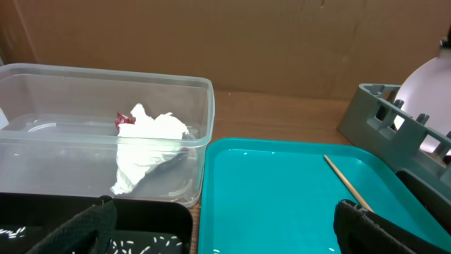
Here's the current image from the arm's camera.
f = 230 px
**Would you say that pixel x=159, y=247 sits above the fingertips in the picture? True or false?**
false

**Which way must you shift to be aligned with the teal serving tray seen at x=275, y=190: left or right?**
right

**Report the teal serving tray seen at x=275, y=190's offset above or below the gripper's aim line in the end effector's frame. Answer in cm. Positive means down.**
15.1

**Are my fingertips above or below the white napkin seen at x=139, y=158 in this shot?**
below

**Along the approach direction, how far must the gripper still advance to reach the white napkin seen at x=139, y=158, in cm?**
17.4

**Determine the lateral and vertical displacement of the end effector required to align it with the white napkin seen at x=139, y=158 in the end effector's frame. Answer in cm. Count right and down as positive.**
(-11.0, 9.1)

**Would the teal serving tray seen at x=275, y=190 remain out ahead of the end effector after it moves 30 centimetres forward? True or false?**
false

